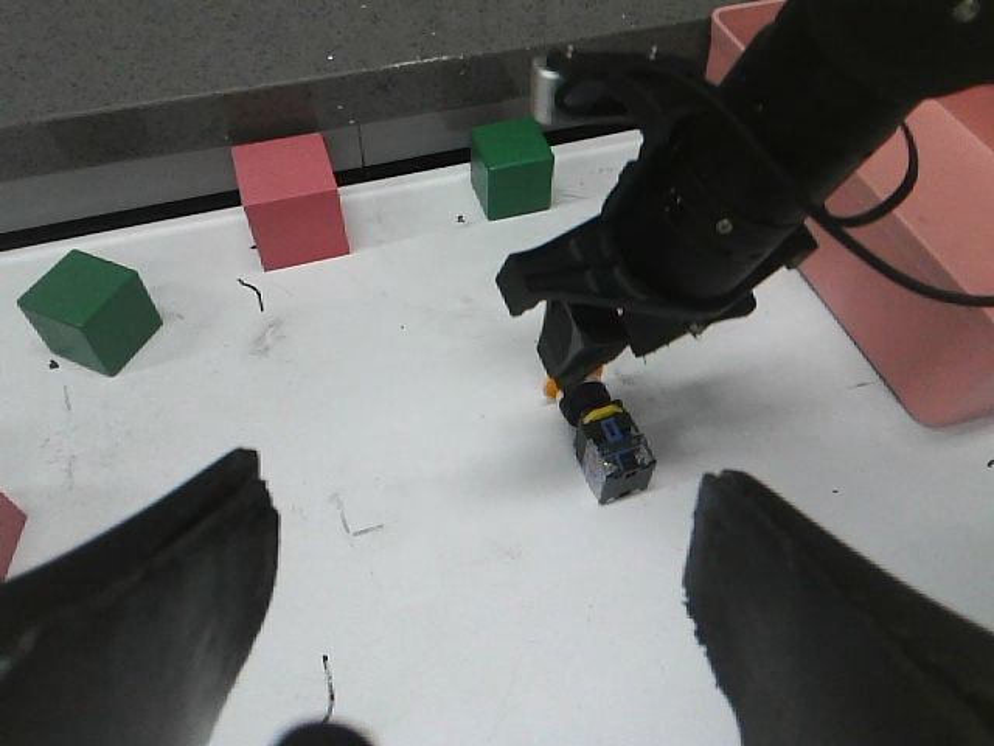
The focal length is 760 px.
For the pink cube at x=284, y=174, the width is 0.056 m.
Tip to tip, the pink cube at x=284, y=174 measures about 0.082 m.
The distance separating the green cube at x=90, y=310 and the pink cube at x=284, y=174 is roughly 0.139 m.
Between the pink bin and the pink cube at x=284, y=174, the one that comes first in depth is the pink bin.
